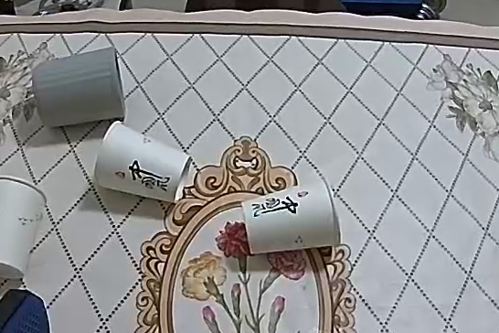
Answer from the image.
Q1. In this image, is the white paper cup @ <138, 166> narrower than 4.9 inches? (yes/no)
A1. yes

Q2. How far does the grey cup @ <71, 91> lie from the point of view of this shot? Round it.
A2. 24 inches

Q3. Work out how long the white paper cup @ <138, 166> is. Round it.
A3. 4 inches

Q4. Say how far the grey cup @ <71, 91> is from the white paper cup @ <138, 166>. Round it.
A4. 5 inches

